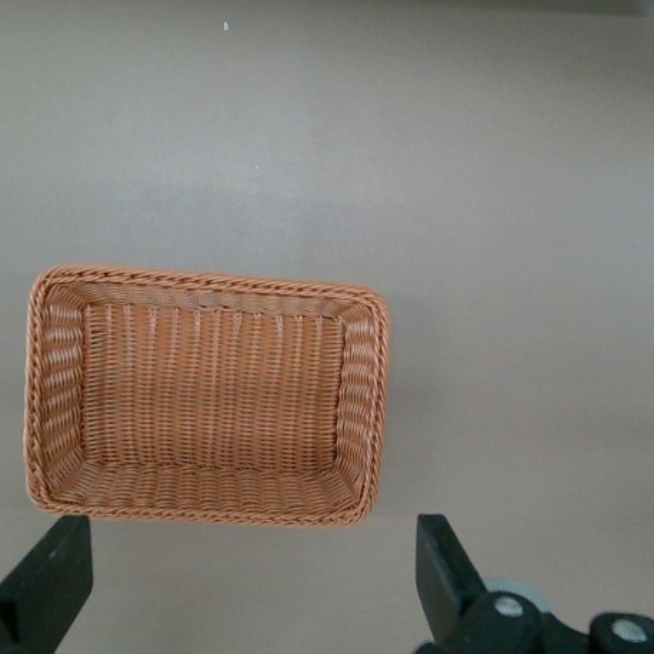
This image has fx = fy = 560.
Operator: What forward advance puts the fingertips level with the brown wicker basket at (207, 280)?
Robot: 0.371 metres
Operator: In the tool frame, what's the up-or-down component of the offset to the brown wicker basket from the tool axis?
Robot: up: 0.065 metres
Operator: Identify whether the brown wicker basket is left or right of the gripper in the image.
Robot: left
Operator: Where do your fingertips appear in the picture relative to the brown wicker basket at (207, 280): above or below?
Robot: below
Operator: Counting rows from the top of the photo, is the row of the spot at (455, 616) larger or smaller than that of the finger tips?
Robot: larger
